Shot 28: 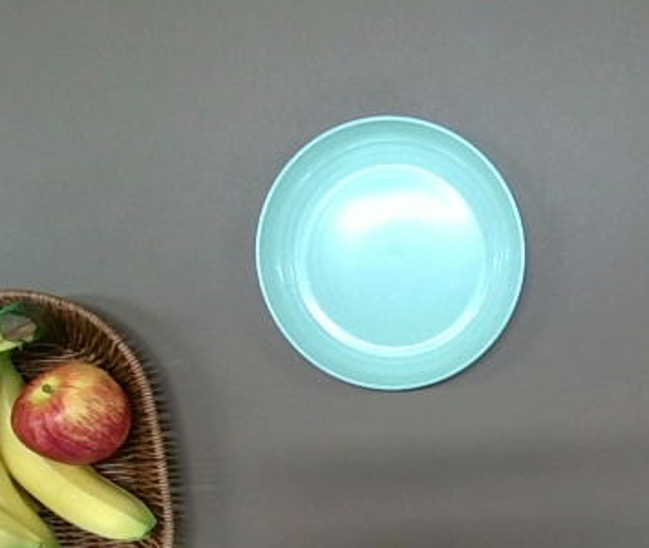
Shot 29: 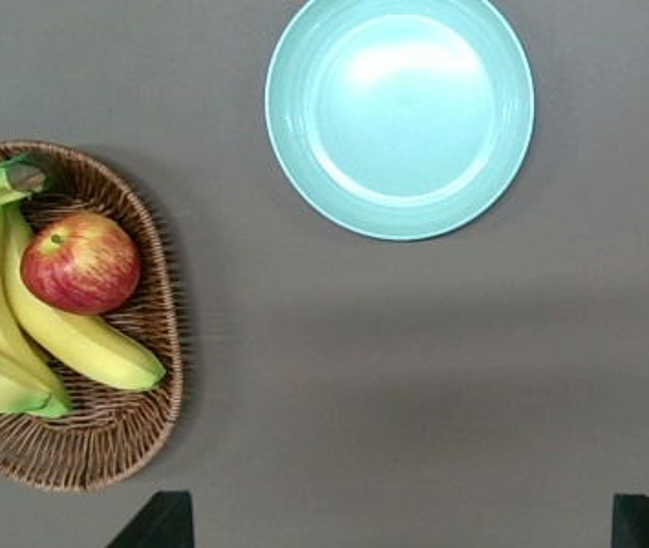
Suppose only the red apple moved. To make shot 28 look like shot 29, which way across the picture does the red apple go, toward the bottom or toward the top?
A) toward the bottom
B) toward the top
B

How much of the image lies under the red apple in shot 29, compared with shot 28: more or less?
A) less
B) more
B

